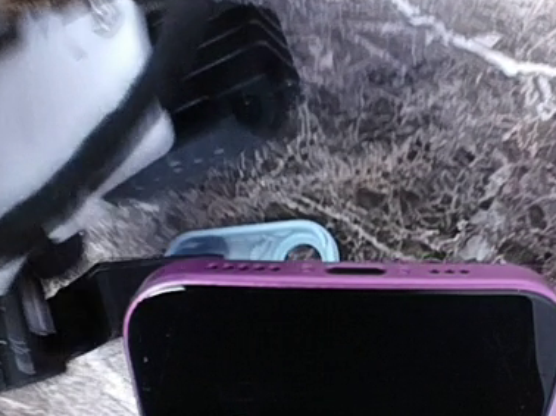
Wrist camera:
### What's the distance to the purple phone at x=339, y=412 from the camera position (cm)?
That's 7.5 centimetres.

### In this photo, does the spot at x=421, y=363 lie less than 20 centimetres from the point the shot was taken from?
Yes

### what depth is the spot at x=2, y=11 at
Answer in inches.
I'd estimate 12.6 inches.

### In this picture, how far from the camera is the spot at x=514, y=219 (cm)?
Around 18.5 centimetres.

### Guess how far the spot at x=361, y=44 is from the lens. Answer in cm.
Looks like 22.3 centimetres.

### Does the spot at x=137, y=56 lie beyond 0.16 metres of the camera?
No

